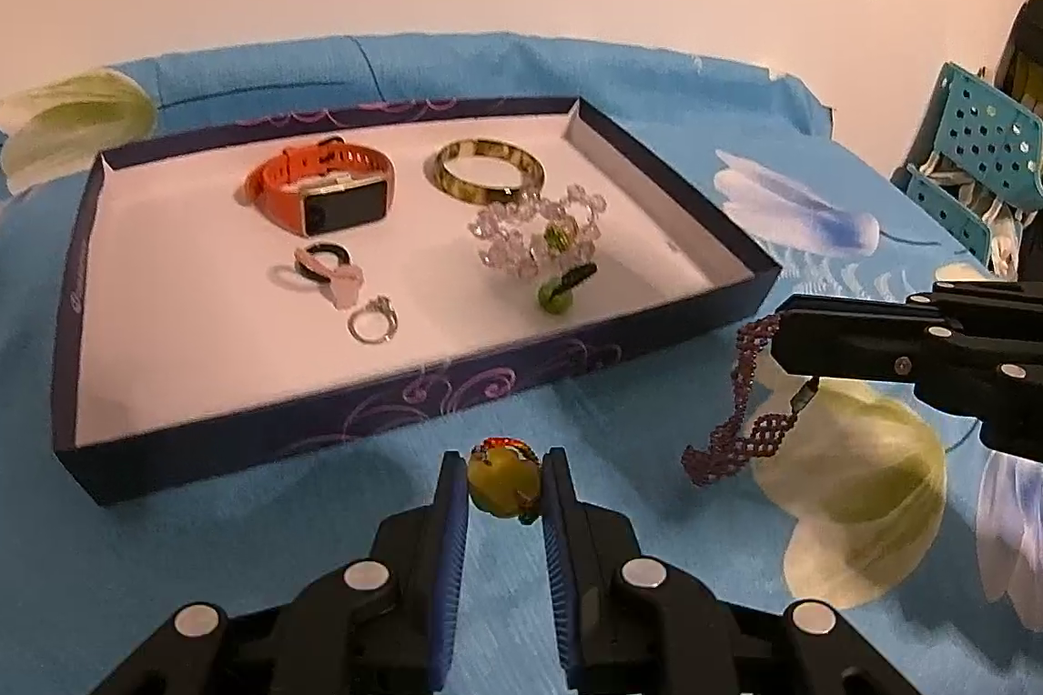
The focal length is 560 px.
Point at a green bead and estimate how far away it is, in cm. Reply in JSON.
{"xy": [554, 299], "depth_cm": 23.4}
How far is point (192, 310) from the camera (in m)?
0.201
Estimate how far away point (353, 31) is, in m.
0.343
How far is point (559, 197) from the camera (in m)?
0.305
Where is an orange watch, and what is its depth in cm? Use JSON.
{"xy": [321, 185], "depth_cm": 23.6}
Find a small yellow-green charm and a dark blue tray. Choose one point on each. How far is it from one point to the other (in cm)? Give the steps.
Small yellow-green charm: pixel (501, 488), depth ≈ 12.3 cm
Dark blue tray: pixel (332, 425), depth ≈ 16.5 cm
Gap across the image ≈ 5.2 cm
Depth gap = 16.5 - 12.3 = 4.2 cm
Total distance = √(gap across the image² + depth gap²) = √(5.2² + 4.2²) = 6.7 cm
